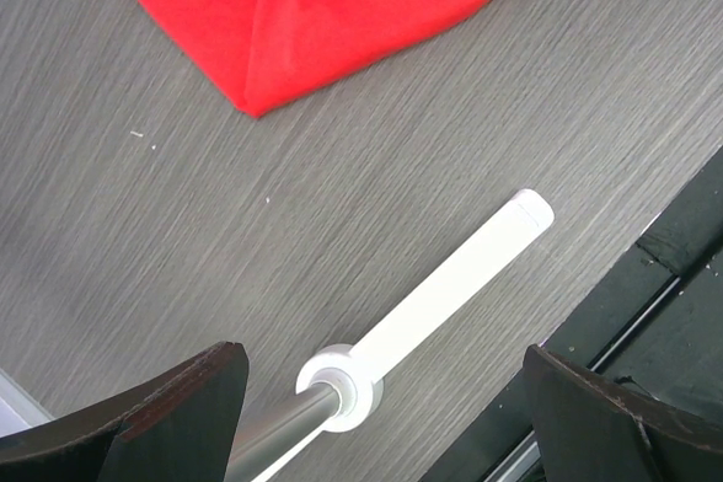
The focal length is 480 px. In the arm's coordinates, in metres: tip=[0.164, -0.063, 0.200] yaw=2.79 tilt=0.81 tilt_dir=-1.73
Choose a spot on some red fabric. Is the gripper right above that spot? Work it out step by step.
Red fabric: pixel (268, 49)
Where the gripper would land: (438, 299)
Error right in the picture ≈ -0.112 m
Error up in the picture ≈ 0.164 m
Picture right, in the arm's axes = (cos(yaw), sin(yaw)) = (cos(2.79), sin(2.79)) = (-0.939, 0.344)
Picture up, in the arm's axes = (-sin(yaw), cos(yaw)) = (-0.344, -0.939)
Move = error right × picture right + error up × picture up = -0.112 × (-0.939, 0.344) + 0.164 × (-0.344, -0.939) = (0.049, -0.193) m
New position = tip + move = (0.164, -0.063) + (0.049, -0.193) = (0.213, -0.256) m
Distance to move = √(0.049² + (-0.193)²) = 0.199 m
Lined up (within 0.02 m)? 0.199 ≥ 0.02, so no
